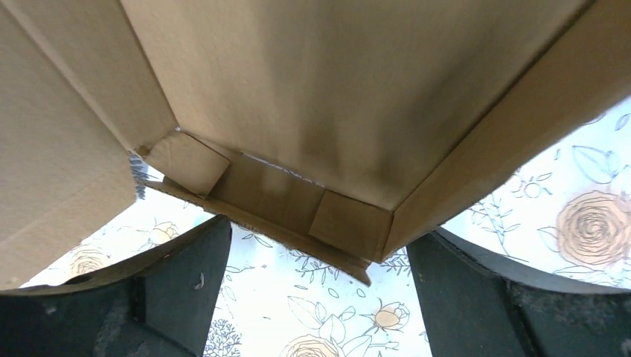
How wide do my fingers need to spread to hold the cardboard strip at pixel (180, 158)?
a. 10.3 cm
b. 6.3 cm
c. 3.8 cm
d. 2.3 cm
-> d.
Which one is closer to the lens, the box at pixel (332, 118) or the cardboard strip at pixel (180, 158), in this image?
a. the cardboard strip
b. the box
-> b.
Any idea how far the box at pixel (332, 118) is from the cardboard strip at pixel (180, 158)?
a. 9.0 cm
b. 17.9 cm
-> a.
